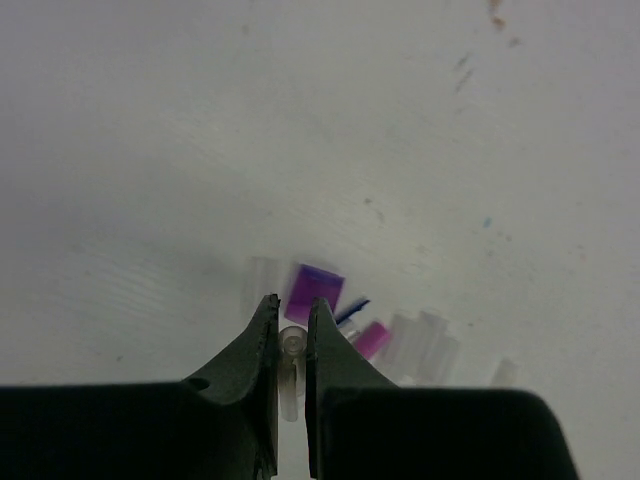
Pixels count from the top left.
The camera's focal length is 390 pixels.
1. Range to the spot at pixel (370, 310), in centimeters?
22.8
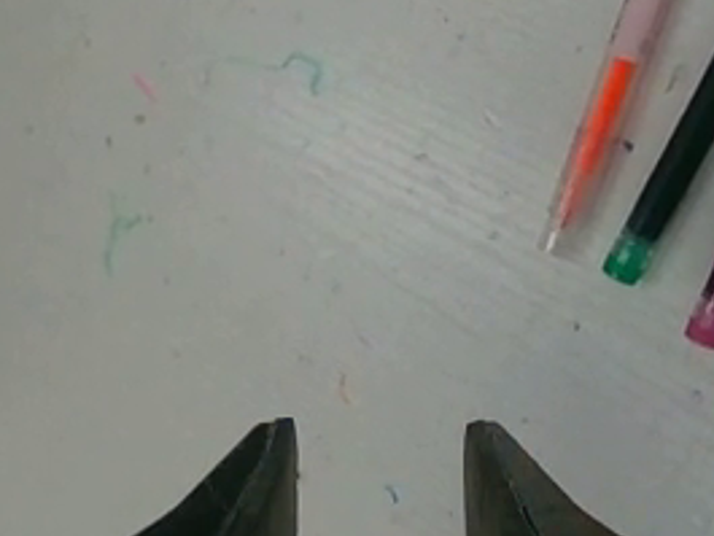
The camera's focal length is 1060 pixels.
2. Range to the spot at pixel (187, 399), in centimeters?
34.5
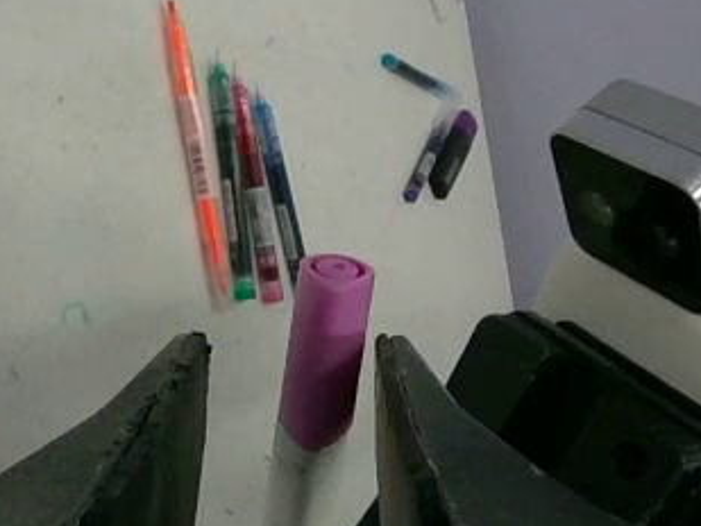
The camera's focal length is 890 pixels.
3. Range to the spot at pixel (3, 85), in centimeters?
31.1
